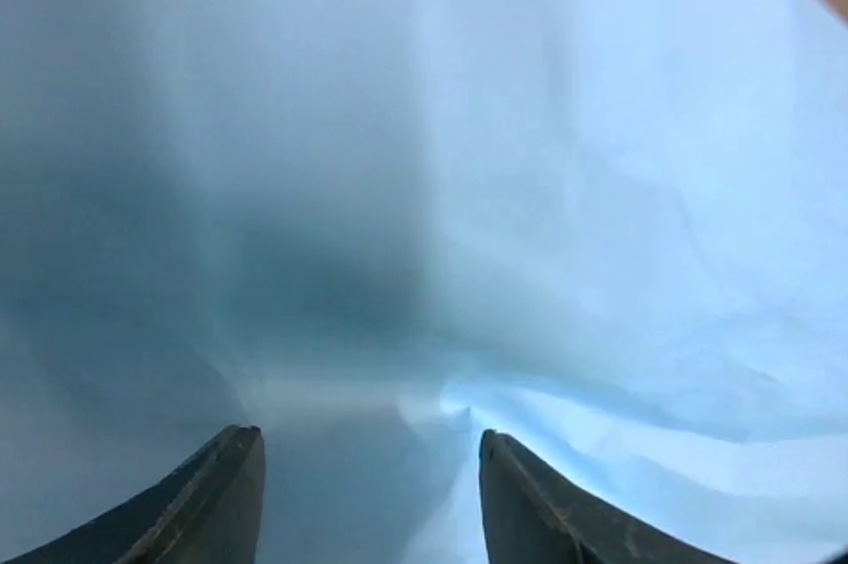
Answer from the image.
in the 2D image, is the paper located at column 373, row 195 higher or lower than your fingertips higher
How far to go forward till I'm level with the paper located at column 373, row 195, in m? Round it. 0.07m
